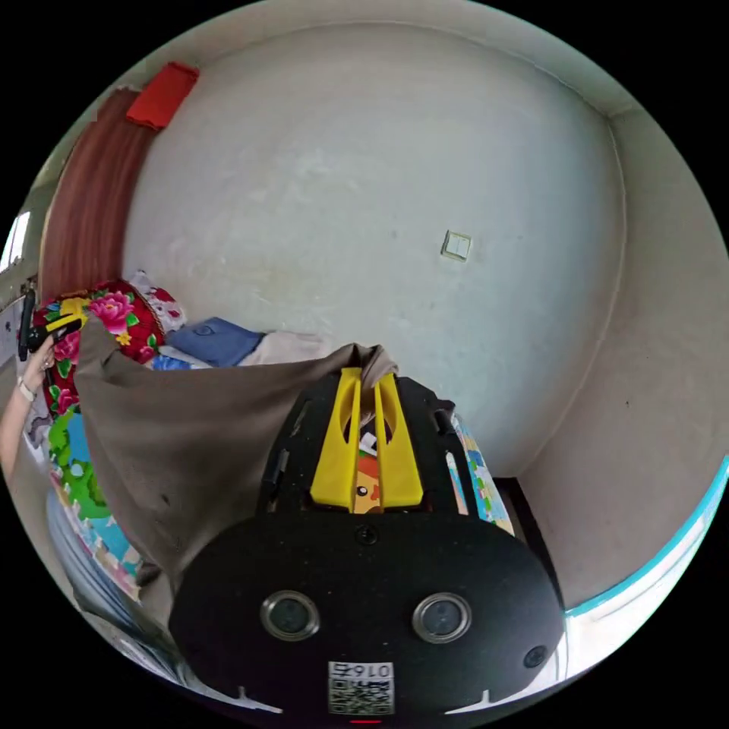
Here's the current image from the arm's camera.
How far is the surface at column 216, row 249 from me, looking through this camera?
Roughly 0.901 m.
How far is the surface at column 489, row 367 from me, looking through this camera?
Roughly 1.096 m.
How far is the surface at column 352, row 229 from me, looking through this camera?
Roughly 0.859 m.
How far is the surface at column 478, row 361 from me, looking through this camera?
Roughly 1.087 m.
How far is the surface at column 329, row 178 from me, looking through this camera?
Roughly 0.754 m.
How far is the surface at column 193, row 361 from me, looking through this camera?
Roughly 0.774 m.
